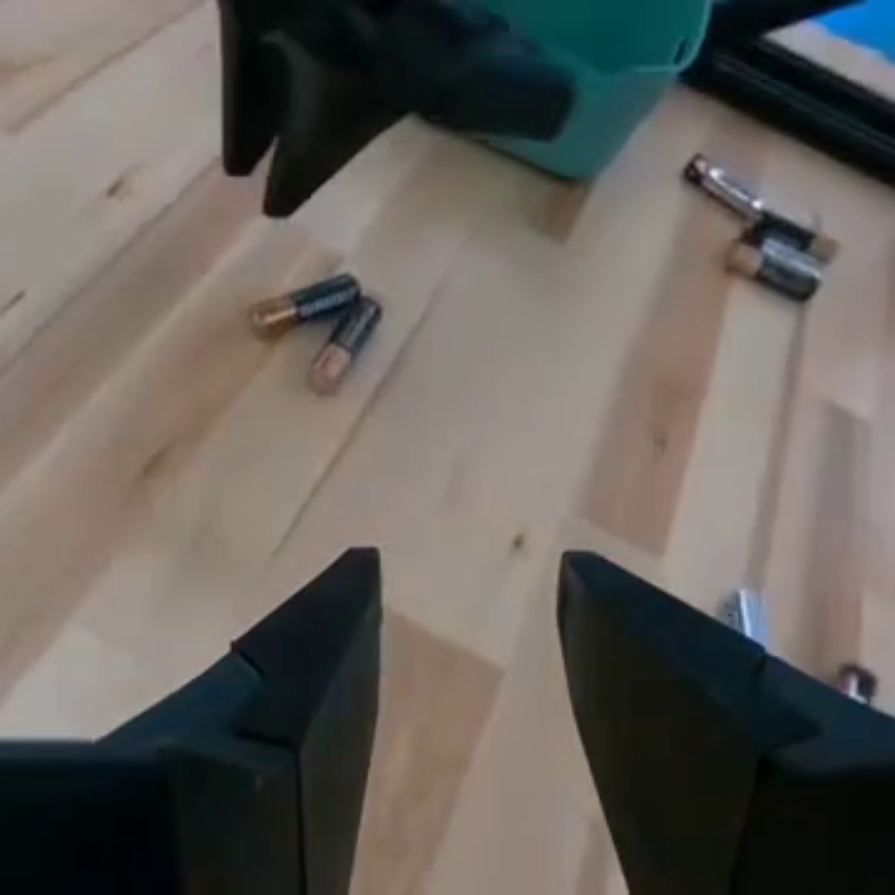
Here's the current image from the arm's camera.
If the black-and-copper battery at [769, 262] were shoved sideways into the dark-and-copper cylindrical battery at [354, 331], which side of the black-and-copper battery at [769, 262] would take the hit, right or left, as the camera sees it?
left
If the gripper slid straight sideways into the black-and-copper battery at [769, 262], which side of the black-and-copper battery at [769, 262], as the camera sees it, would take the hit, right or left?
left
